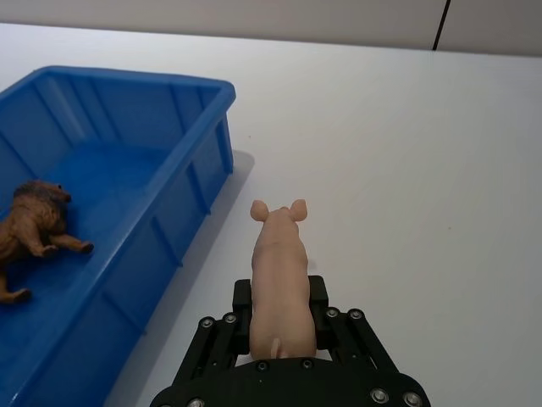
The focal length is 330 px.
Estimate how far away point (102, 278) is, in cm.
14.4
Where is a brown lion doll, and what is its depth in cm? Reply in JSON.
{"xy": [32, 229], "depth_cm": 21.4}
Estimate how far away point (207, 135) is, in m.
0.211
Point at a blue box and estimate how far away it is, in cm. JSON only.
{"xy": [134, 143], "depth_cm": 30.5}
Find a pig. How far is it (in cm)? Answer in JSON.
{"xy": [283, 334], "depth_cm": 13.5}
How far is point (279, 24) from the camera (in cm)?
43.6
